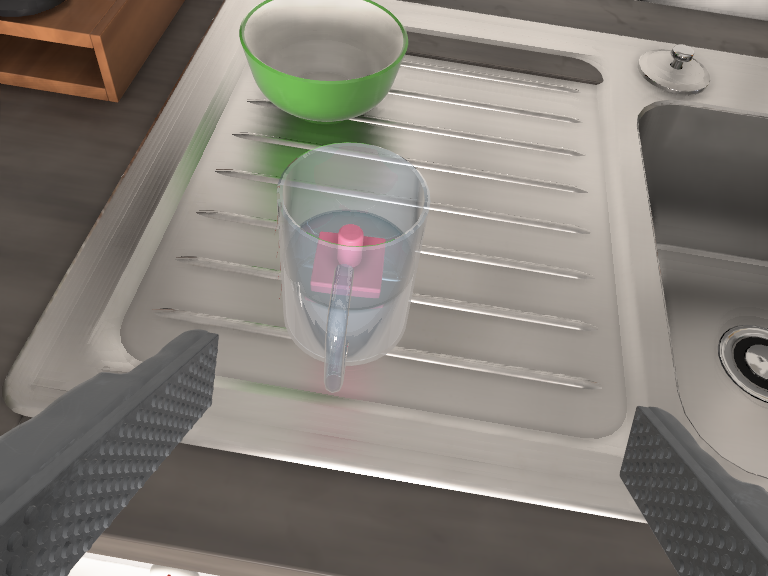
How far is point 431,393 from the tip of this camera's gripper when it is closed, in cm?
20.0

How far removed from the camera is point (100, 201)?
470 mm

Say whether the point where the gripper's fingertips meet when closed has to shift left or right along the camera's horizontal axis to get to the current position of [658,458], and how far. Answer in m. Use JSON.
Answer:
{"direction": "right", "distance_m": 0.063}

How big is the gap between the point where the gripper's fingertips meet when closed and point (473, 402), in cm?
20.3

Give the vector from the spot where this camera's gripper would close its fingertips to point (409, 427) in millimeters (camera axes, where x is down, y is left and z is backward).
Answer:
(44, -4, -175)

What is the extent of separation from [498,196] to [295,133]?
0.173 metres

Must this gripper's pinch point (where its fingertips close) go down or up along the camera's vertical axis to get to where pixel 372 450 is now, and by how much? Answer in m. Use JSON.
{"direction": "down", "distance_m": 0.054}

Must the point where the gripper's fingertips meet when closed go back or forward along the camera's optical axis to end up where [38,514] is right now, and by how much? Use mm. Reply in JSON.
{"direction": "back", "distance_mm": 95}

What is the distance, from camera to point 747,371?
635mm

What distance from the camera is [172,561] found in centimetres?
35.0

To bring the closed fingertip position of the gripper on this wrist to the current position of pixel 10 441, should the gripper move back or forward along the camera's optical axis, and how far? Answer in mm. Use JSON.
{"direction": "back", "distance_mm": 84}

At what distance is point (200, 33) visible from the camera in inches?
23.96

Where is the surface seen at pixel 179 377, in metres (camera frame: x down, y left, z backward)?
(0.023, 0.053, -0.171)

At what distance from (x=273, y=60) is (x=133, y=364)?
0.297 metres

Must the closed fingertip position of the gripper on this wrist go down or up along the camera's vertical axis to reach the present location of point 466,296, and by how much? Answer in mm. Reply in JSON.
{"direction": "up", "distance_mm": 30}

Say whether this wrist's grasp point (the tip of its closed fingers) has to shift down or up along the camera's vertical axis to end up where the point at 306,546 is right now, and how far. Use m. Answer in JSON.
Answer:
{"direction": "down", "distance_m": 0.096}

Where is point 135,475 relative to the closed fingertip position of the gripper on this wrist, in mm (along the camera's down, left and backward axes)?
(7, 68, 53)

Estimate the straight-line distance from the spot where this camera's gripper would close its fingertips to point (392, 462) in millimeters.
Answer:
170

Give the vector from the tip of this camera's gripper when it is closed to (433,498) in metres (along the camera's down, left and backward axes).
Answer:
(0.078, -0.016, -0.153)

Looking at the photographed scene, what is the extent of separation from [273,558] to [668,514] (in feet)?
0.733
